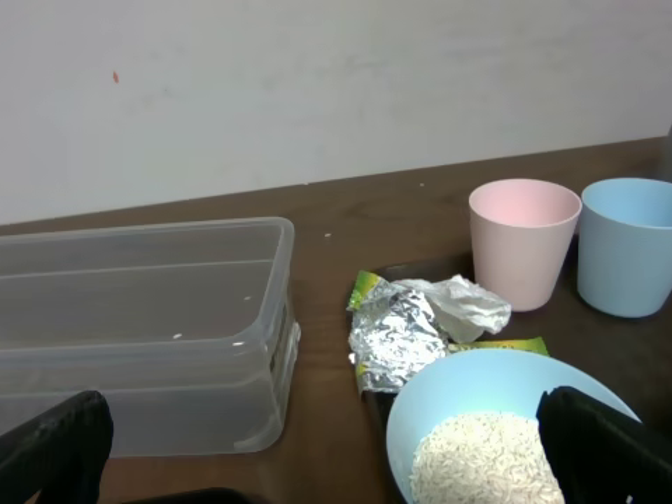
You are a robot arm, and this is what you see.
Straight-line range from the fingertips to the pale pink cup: 31.1 cm.
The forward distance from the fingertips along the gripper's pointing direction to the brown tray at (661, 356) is 17.0 cm.
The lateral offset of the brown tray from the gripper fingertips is 22.4 cm right.
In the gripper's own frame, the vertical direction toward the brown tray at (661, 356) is down.
